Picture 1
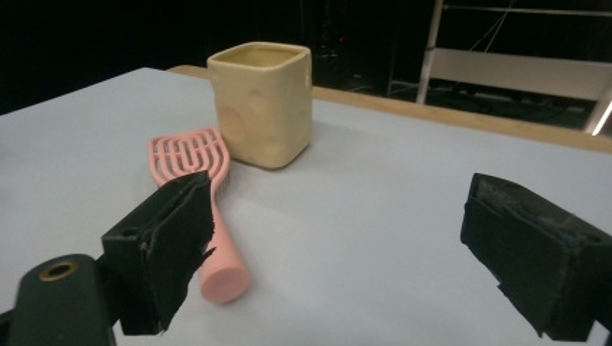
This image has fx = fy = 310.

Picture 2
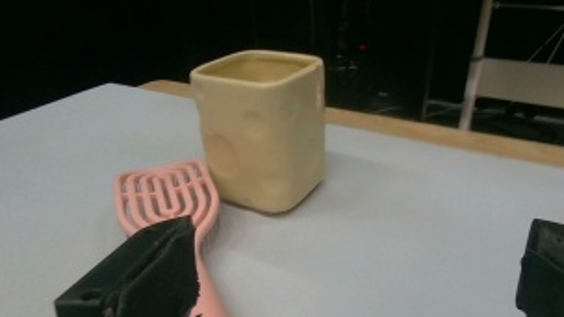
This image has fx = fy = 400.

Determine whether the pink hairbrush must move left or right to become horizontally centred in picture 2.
right
